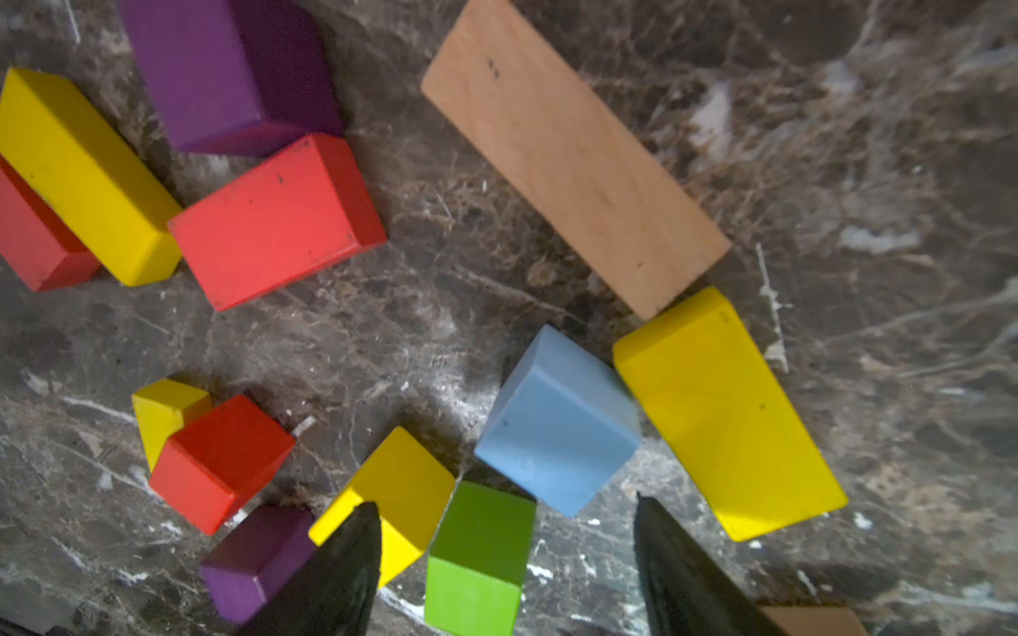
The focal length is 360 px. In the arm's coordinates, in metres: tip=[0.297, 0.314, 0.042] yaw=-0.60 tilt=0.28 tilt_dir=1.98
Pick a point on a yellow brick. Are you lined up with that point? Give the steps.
Yellow brick: at (726, 412)
Spot straight below the gripper: (529, 444)
Gap right in the picture: about 0.052 m
Gap up in the picture: about 0.028 m
Picture right, in the arm's axes = (cos(yaw), sin(yaw)) = (cos(-0.60), sin(-0.60)) = (0.825, -0.565)
Picture up, in the arm's axes = (-sin(yaw), cos(yaw)) = (0.565, 0.825)
Move = gap right * picture right + gap up * picture up = 0.052 * (0.825, -0.565) + 0.028 * (0.565, 0.825) = (0.059, -0.006) m
New position = tip + move = (0.297, 0.314) + (0.059, -0.006) = (0.356, 0.308) m
Length of the move = sqrt(0.059^2 + (-0.006)^2) = 0.059 m
Lined up (within 0.02 m)? 0.059 >= 0.02, so no
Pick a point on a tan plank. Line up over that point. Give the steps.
Tan plank: at (573, 155)
Spot straight below the gripper: (529, 444)
Gap right in the picture: about 0.010 m
Gap up in the picture: about 0.084 m
Picture right, in the arm's axes = (cos(yaw), sin(yaw)) = (cos(-0.60), sin(-0.60)) = (0.825, -0.565)
Picture up, in the arm's axes = (-sin(yaw), cos(yaw)) = (0.565, 0.825)
Move = gap right * picture right + gap up * picture up = 0.010 * (0.825, -0.565) + 0.084 * (0.565, 0.825) = (0.056, 0.064) m
New position = tip + move = (0.297, 0.314) + (0.056, 0.064) = (0.353, 0.378) m
Length of the move = sqrt(0.056^2 + 0.064^2) = 0.085 m
Lined up before moving (within 0.02 m)? 0.085 >= 0.02, so no
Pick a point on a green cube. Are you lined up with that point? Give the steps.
Green cube: at (479, 550)
Spot straight below the gripper: (529, 444)
Gap right in the picture: about -0.011 m
Gap up in the picture: about -0.022 m
Picture right, in the arm's axes = (cos(yaw), sin(yaw)) = (cos(-0.60), sin(-0.60)) = (0.825, -0.565)
Picture up, in the arm's axes = (-sin(yaw), cos(yaw)) = (0.565, 0.825)
Move = gap right * picture right + gap up * picture up = -0.011 * (0.825, -0.565) + (-0.022) * (0.565, 0.825) = (-0.022, -0.012) m
New position = tip + move = (0.297, 0.314) + (-0.022, -0.012) = (0.275, 0.302) m
Length of the move = sqrt((-0.022)^2 + (-0.012)^2) = 0.025 m
Lined up (within 0.02 m)? 0.025 >= 0.02, so no
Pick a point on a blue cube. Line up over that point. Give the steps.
Blue cube: at (557, 424)
Spot straight below the gripper: (529, 444)
Gap right in the picture: about 0.012 m
Gap up in the picture: about 0.029 m
Picture right, in the arm's axes = (cos(yaw), sin(yaw)) = (cos(-0.60), sin(-0.60)) = (0.825, -0.565)
Picture up, in the arm's axes = (-sin(yaw), cos(yaw)) = (0.565, 0.825)
Move = gap right * picture right + gap up * picture up = 0.012 * (0.825, -0.565) + 0.029 * (0.565, 0.825) = (0.026, 0.017) m
New position = tip + move = (0.297, 0.314) + (0.026, 0.017) = (0.323, 0.331) m
Length of the move = sqrt(0.026^2 + 0.017^2) = 0.031 m
Lined up before moving (within 0.02 m)? 0.031 >= 0.02, so no
